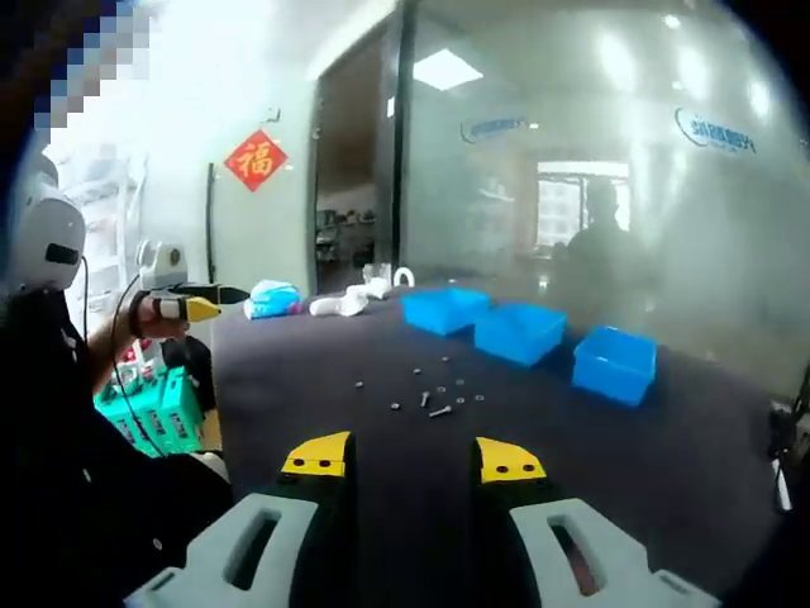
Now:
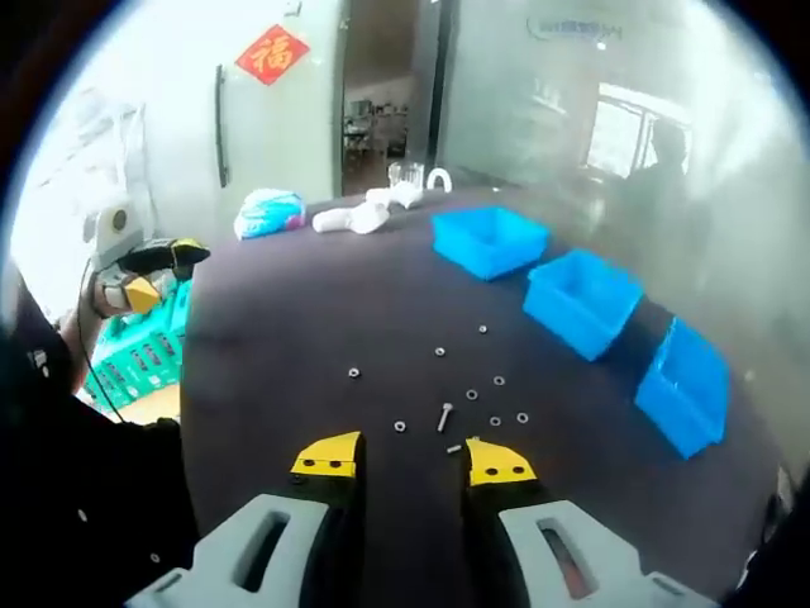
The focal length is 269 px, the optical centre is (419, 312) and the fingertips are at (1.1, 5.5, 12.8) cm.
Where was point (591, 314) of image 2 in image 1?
[525, 336]
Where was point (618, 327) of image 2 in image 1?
[550, 341]
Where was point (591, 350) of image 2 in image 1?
[529, 359]
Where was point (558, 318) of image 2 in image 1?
[500, 345]
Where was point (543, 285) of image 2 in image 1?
[485, 325]
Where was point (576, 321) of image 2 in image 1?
[513, 343]
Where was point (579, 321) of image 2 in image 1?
[515, 342]
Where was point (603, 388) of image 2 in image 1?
[545, 383]
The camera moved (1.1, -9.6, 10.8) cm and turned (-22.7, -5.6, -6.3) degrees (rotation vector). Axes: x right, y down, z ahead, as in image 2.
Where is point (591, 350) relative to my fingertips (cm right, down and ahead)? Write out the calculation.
Match in image 1: (529, 359)
Lens distortion: significant, but it mostly cancels in the depth
With the camera's turn undone = (529, 359) rotated by (22.7, 5.6, 6.3) degrees = (561, 265)
Parallax in y = 265 - 350 = -85 px
Pixels from centre = 265 - 312 = -47 px
Depth = (focal length * move down - pixels from centre * move ahead) / parallax = (269 * (-9.6) - (-47) * 10.8) / (-85) = (-2582.4 - (-507.6)) / (-85) = -2074.8 / (-85) = 24.4 cm
Right of the camera: about 18.5 cm
Down from the camera: about 4.1 cm
Offset = (right, down, depth) - fingertips = (18.5, 4.1, 24.4) - (1.1, 5.5, 12.8) = (17.4, -1.4, 11.6) cm
Would the fingertips close on that exact spot? no
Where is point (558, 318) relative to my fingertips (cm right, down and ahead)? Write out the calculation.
Match in image 1: (500, 345)
Lens distortion: small
With the camera's turn undone = (500, 345) rotated by (22.7, 5.6, 6.3) degrees = (534, 247)
Parallax in y = 247 - 318 = -71 px
Pixels from centre = 247 - 312 = -65 px
Depth = (focal length * move down - pixels from centre * move ahead) / parallax = (269 * (-9.6) - (-65) * 10.8) / (-71) = (-2582.4 - (-702)) / (-71) = -1880.4 / (-71) = 26.5 cm
Right of the camera: about 15.2 cm
Down from the camera: about 0.7 cm
Offset = (right, down, depth) - fingertips = (15.2, 0.7, 26.5) - (1.1, 5.5, 12.8) = (14.1, -4.8, 13.7) cm
Would the fingertips close on that exact spot? no
